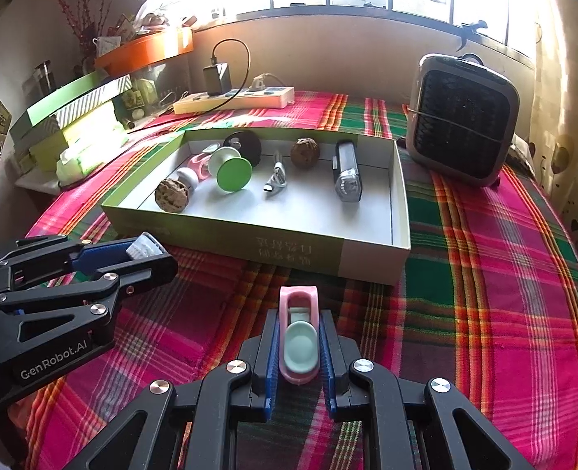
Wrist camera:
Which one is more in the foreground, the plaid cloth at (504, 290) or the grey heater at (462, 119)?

That's the plaid cloth.

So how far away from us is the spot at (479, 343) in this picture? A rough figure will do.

It's 112mm away.

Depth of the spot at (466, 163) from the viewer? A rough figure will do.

Looks like 206mm.

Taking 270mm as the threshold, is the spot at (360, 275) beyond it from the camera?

no

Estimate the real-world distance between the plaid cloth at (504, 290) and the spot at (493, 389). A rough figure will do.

They're about 78mm apart.

